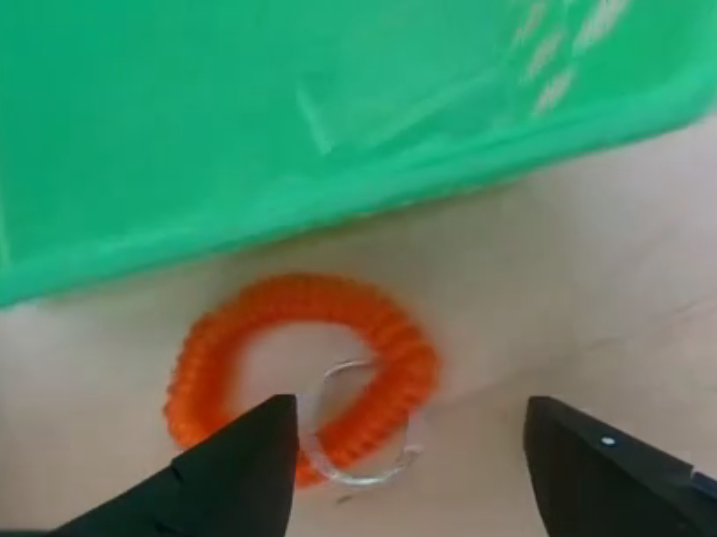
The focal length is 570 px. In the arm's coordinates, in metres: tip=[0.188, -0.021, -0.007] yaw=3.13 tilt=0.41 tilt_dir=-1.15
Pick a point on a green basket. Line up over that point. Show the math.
Green basket: at (48, 143)
Spot straight below the gripper: (412, 418)
Gap right in the image: about -0.088 m
Gap up in the image: about 0.062 m
Image right, in the arm's axes = (cos(yaw), sin(yaw)) = (cos(3.13), sin(3.13)) = (-1.000, 0.012)
Image up, in the arm's axes = (-sin(yaw), cos(yaw)) = (-0.012, -1.000)
Move = gap right * image right + gap up * image up = -0.088 * (-1.000, 0.012) + 0.062 * (-0.012, -1.000) = (0.087, -0.063) m
Goal = tip + move = (0.188, -0.021) + (0.087, -0.063) = (0.275, -0.084) m
Length of the move = sqrt(0.087^2 + (-0.063)^2) = 0.107 m
Lined up before moving (within 0.02 m)? 0.107 >= 0.02, so no
